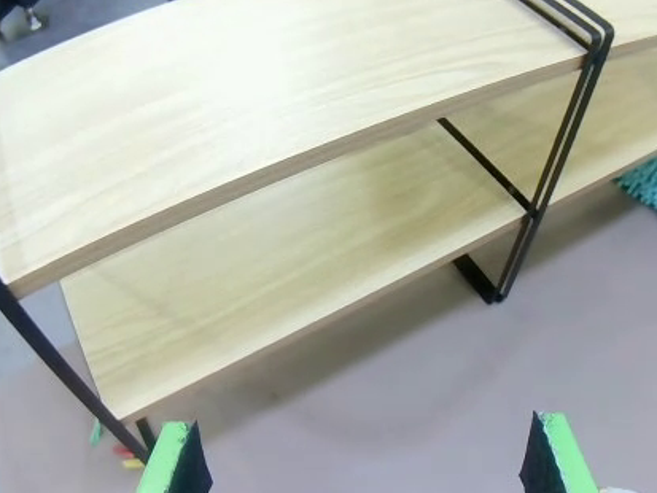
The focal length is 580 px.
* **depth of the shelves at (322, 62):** 36.1 cm.
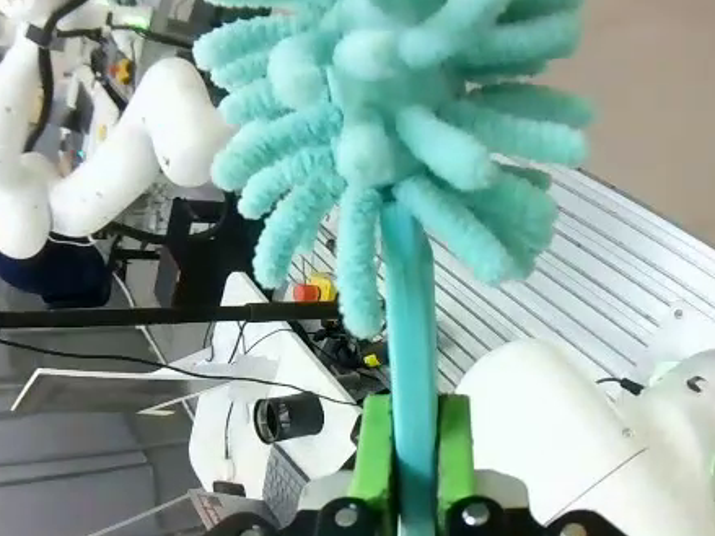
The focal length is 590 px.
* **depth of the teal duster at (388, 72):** 8.9 cm.
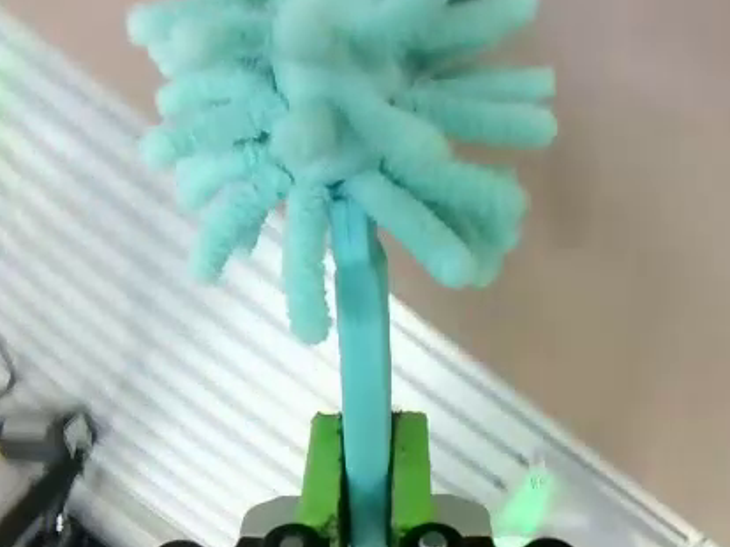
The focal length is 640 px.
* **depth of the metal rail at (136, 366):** 53.9 cm.
